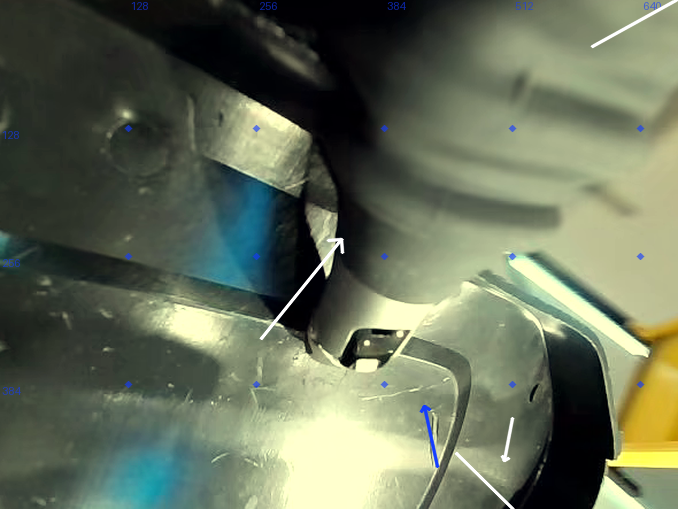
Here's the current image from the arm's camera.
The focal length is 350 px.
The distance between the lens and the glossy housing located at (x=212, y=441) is 97 millimeters.
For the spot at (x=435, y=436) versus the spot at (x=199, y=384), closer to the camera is the spot at (x=199, y=384).
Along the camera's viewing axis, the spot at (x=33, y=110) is 75 millimeters out.
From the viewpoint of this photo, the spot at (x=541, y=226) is 60 millimeters away.
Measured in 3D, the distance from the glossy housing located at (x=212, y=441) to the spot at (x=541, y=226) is 98 millimeters.
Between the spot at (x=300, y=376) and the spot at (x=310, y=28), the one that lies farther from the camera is the spot at (x=300, y=376).
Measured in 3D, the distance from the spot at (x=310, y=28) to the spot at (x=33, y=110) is 58 millimeters.
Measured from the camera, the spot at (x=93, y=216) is 81 millimeters away.
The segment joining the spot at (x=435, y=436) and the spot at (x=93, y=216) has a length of 125 millimeters.
